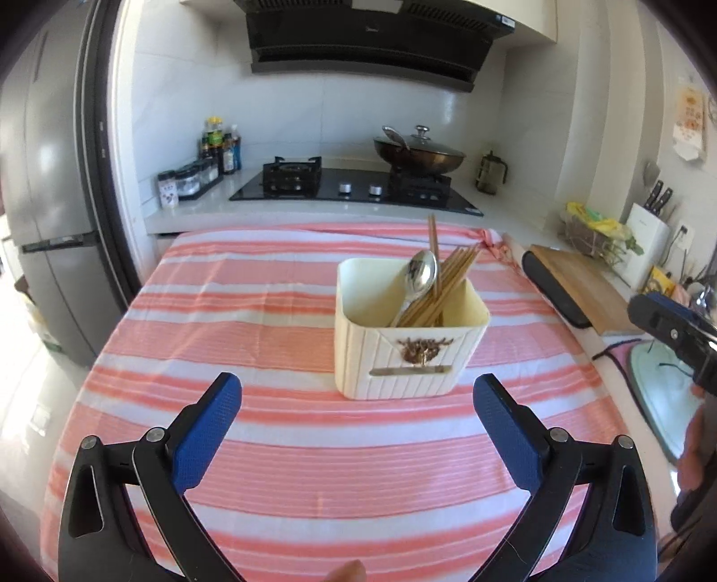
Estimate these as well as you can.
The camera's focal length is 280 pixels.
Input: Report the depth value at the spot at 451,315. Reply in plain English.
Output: 32.9 centimeters from the camera.
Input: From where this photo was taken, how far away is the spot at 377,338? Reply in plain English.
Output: 25.4 centimeters or so.
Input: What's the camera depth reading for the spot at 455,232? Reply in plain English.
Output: It's roughly 65.6 centimeters from the lens.
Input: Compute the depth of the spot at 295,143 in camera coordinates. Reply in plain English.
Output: Depth: 102.5 centimeters.
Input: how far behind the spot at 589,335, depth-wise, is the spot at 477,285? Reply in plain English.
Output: It's 16.5 centimeters farther away.
